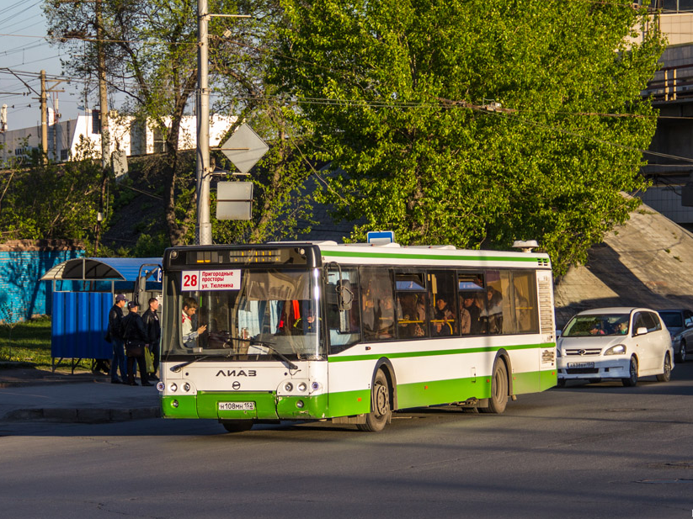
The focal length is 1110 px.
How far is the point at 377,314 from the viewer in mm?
15094

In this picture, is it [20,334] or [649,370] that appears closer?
[649,370]

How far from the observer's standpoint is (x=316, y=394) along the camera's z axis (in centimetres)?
1366

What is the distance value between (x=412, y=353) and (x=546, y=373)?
192 inches

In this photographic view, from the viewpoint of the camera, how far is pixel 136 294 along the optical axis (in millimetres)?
22932

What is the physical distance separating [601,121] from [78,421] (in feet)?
71.6

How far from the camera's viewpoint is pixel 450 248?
57.7 feet

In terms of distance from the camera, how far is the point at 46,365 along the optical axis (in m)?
25.0

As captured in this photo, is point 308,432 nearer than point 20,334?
Yes

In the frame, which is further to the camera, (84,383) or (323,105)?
(323,105)

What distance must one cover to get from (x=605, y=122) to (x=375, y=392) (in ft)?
71.8

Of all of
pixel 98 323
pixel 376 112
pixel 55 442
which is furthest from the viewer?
pixel 376 112

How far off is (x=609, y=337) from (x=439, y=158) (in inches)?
273

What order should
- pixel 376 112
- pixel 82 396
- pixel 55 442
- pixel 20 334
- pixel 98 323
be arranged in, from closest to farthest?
pixel 55 442, pixel 82 396, pixel 98 323, pixel 376 112, pixel 20 334

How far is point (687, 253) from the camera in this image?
197 feet

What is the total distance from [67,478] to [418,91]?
19222 millimetres

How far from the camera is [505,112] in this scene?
2940cm

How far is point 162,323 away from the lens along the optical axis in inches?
564

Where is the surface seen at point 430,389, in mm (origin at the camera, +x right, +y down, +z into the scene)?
(1223, 1898, 16197)

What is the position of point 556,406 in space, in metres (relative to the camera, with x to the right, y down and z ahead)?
(3.60, 2.53, 19.22)

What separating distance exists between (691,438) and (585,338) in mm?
10376

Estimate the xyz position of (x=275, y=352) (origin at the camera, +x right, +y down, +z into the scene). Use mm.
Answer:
(-883, 1166, 13831)

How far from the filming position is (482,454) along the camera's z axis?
1267 cm
